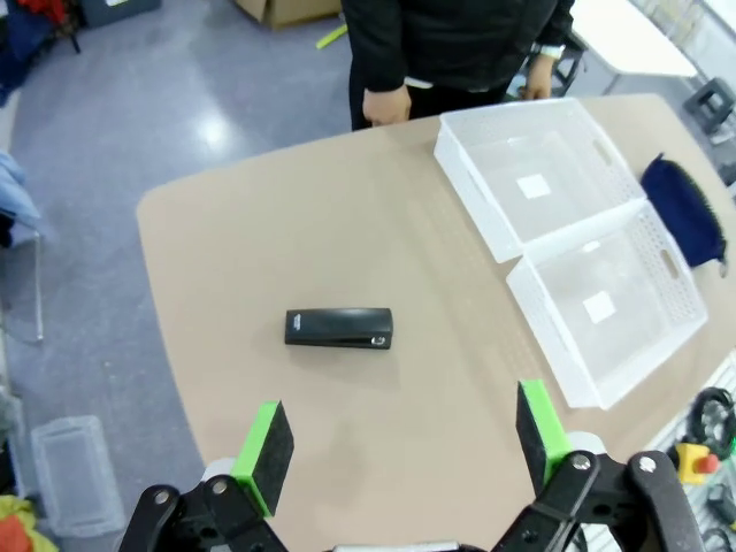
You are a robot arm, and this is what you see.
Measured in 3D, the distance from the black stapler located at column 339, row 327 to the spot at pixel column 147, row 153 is 1.58 m.
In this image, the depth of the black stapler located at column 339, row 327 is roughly 0.42 m.
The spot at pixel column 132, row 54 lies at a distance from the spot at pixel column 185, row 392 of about 2.22 m.
